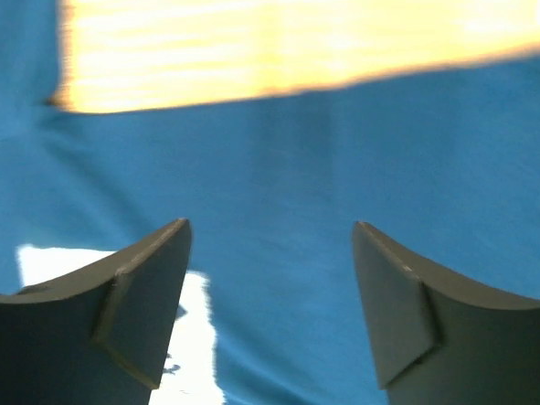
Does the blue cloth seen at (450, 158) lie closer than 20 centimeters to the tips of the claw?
yes
